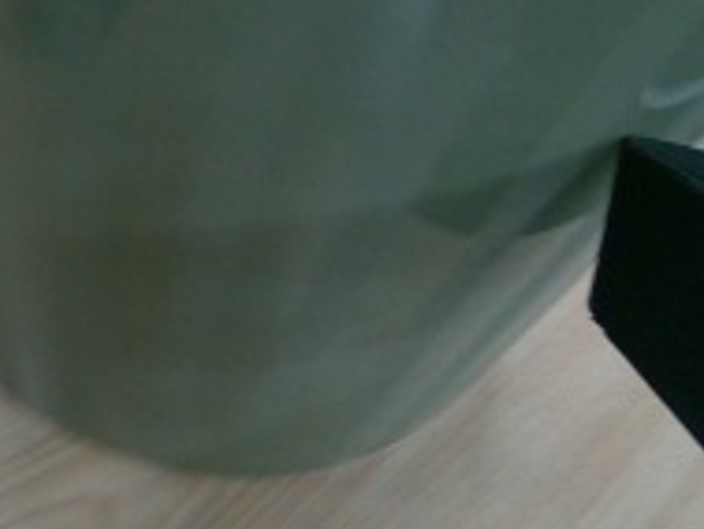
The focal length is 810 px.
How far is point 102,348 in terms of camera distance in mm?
131

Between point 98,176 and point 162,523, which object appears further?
point 162,523

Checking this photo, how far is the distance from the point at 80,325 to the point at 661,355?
0.083 m

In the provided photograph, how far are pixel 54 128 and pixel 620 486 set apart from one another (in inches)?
6.32

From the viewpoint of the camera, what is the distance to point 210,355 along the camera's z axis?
0.130 metres

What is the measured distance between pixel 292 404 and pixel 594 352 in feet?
0.355

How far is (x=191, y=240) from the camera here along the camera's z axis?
105 millimetres

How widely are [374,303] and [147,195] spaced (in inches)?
1.33

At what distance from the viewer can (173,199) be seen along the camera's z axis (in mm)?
99

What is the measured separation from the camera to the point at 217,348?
129mm

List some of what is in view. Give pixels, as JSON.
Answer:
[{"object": "green bucket wall", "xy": [318, 102]}]

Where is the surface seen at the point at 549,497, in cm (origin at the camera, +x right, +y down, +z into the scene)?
(4.3, 5.1, 19.5)

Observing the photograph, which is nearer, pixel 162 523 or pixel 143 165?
pixel 143 165

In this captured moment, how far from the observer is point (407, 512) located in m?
0.182

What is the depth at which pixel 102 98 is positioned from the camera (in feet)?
0.282

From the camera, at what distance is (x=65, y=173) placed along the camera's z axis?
0.097 metres

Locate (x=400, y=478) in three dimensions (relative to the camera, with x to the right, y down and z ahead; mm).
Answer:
(10, 47, 187)

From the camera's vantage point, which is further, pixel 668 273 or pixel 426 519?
pixel 426 519
